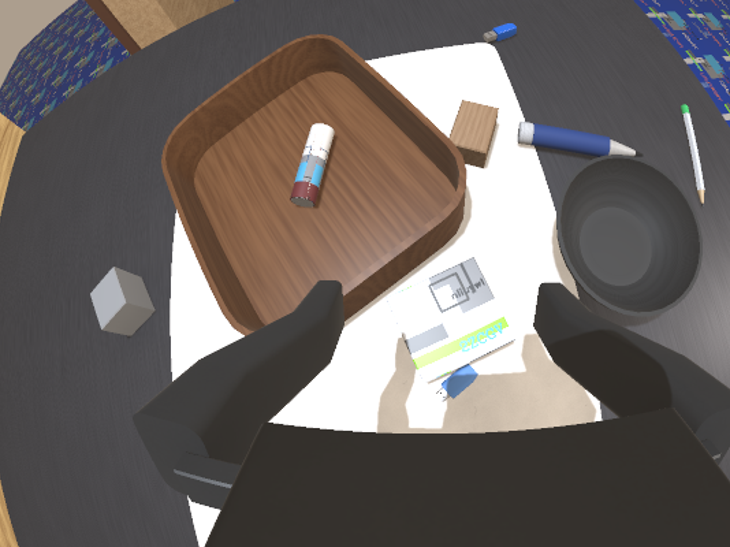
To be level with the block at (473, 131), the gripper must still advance 0.172 m.
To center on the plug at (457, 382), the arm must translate right.
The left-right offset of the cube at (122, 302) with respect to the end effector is 0.257 m to the left.
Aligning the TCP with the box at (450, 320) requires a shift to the right.
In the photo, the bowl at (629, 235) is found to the right of the gripper.
